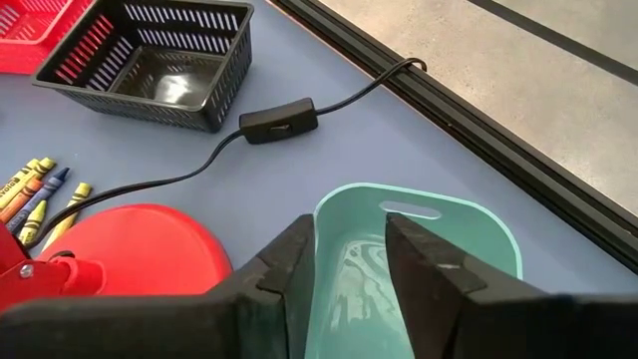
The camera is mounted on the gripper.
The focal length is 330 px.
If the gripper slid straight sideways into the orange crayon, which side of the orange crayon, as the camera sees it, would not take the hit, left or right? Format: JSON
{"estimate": "left"}
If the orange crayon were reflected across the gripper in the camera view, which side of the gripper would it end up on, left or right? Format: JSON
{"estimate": "right"}
